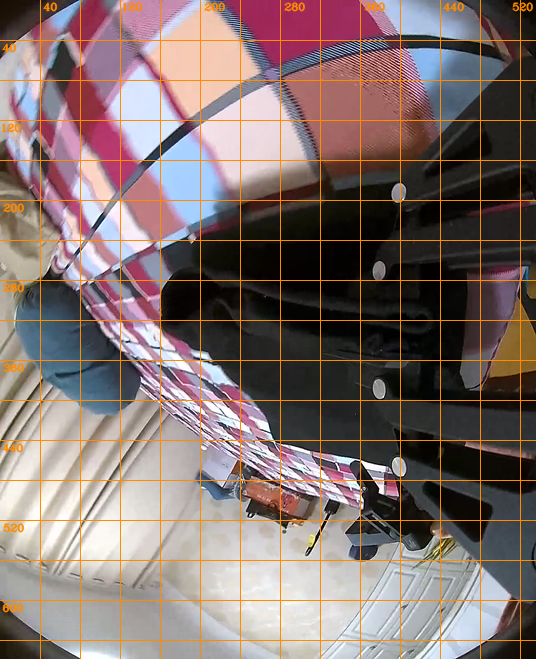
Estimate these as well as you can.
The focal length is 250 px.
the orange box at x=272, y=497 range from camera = 1.9 meters
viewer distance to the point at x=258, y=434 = 0.7 meters
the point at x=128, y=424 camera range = 1.6 meters
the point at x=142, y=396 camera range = 1.6 meters
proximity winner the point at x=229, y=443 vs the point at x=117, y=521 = the point at x=229, y=443
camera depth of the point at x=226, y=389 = 0.5 meters
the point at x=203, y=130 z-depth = 0.1 meters
